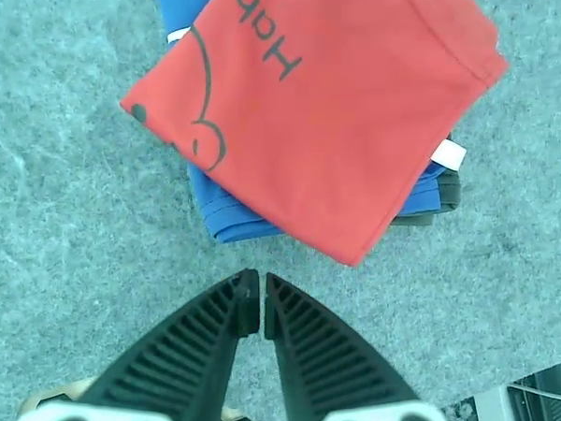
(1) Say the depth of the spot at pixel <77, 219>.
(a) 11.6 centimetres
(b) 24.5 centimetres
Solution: (b)
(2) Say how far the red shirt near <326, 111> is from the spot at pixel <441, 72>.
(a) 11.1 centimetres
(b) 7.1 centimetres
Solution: (b)
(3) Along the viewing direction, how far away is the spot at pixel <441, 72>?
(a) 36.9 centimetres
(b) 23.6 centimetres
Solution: (b)
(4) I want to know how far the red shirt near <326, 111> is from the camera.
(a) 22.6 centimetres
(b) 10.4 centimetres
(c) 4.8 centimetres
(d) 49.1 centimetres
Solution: (a)
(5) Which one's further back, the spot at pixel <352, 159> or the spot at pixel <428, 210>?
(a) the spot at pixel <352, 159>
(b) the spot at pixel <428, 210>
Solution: (b)
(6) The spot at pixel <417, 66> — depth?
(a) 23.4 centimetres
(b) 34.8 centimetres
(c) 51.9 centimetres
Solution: (a)
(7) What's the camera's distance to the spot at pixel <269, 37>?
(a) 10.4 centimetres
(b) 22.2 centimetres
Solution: (b)
